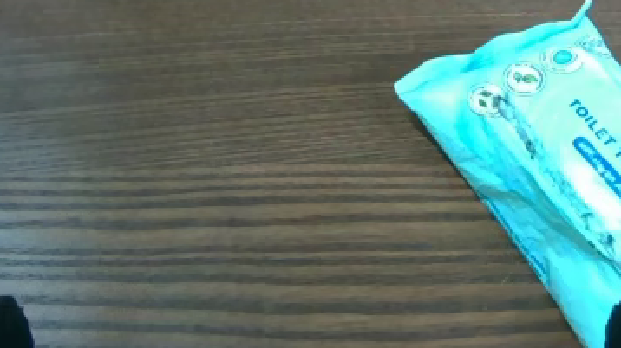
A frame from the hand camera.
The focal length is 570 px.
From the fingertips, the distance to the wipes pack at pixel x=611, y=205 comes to 12.1 centimeters.
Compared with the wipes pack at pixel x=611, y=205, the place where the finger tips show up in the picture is lower.
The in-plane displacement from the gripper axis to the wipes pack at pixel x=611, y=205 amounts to 9.1 centimeters to the right and 2.6 centimeters down.
